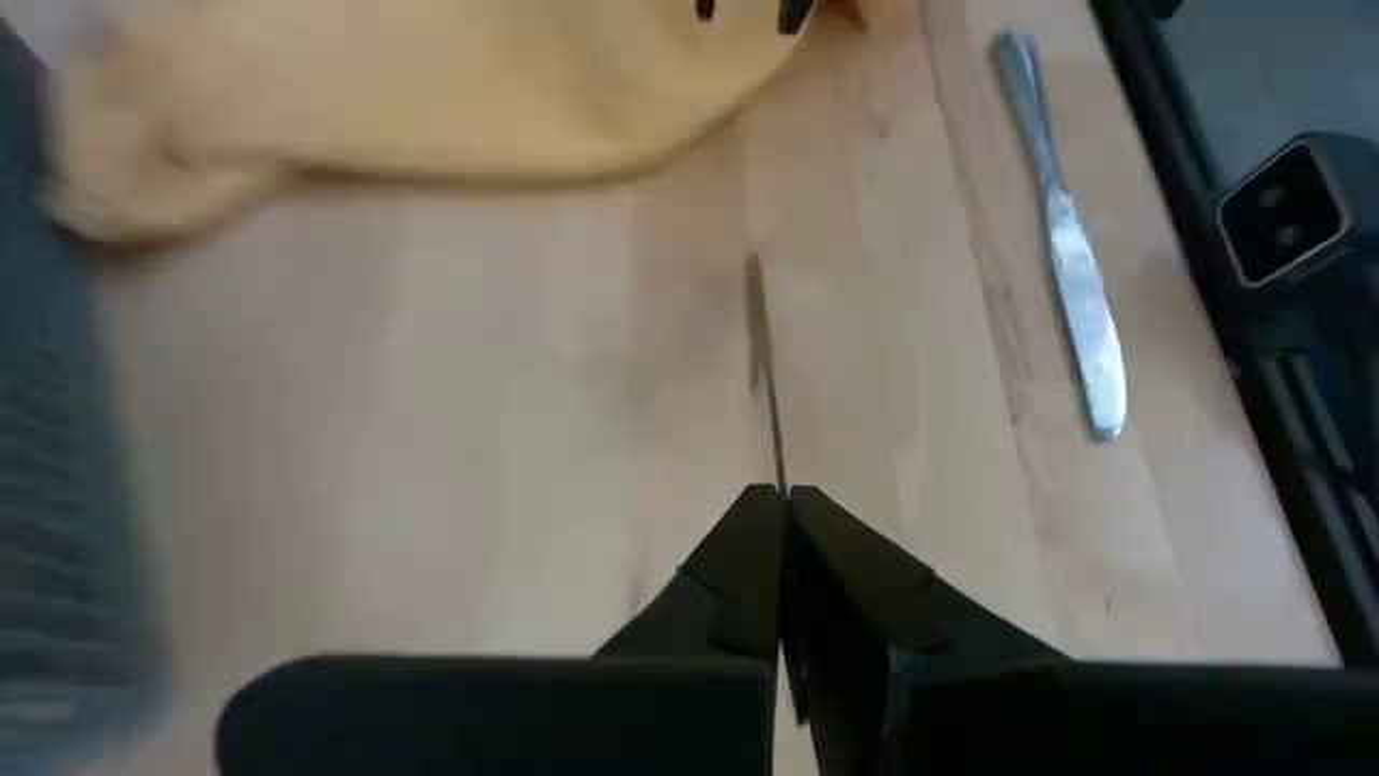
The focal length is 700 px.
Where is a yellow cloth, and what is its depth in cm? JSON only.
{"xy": [466, 89], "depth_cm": 29.3}
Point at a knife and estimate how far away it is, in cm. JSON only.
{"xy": [1089, 320], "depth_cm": 27.7}
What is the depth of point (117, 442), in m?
0.239
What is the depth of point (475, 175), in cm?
29.0
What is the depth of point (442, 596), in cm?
22.6
